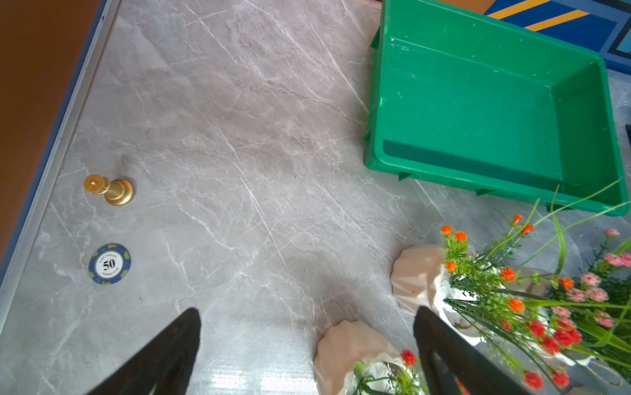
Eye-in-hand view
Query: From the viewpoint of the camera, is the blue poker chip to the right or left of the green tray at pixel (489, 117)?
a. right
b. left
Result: b
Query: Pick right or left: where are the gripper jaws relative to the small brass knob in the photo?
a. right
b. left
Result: a
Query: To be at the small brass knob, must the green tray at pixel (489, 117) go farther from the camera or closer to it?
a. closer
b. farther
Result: a
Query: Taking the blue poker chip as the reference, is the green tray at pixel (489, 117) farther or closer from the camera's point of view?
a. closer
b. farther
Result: b
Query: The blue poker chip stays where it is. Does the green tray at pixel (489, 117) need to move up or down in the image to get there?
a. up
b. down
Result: b
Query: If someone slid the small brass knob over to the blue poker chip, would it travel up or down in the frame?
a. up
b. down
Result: b
